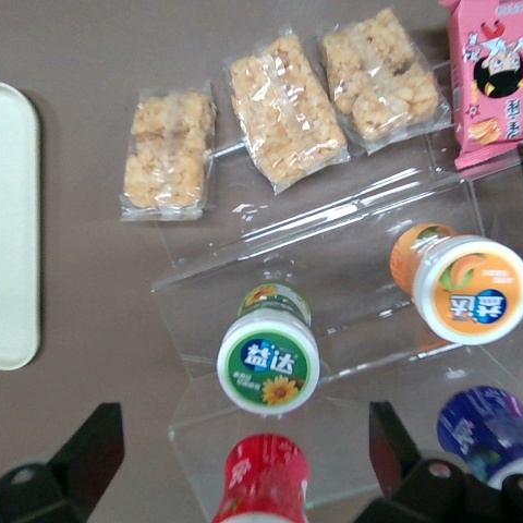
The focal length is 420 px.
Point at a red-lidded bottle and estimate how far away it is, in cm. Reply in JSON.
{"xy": [260, 477], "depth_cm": 21.7}
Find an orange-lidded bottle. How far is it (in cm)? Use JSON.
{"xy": [470, 286], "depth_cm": 20.7}
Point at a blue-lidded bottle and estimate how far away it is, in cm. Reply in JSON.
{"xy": [498, 434], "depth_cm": 20.0}
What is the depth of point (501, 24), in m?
0.28
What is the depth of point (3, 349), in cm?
41.1
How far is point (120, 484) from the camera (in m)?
0.44
